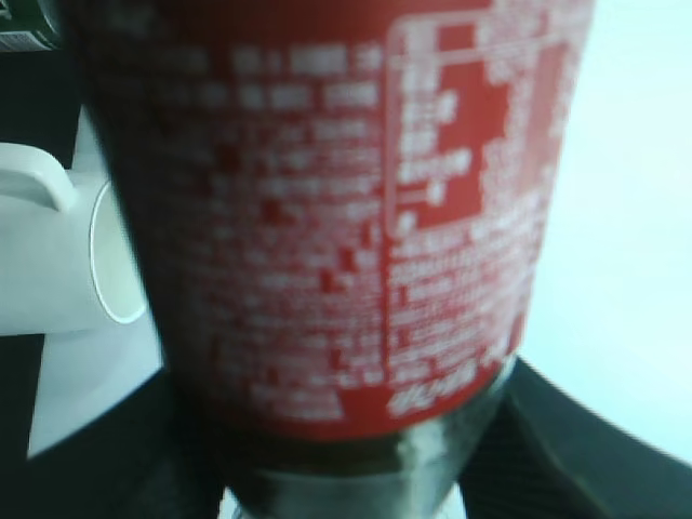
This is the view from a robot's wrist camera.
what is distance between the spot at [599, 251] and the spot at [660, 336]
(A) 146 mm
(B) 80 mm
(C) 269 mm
B
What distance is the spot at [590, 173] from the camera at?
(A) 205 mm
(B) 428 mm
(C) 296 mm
B
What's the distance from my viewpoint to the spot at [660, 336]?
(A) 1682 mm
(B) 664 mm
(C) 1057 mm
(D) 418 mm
D
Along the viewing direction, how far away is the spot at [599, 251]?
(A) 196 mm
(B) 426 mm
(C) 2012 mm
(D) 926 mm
B
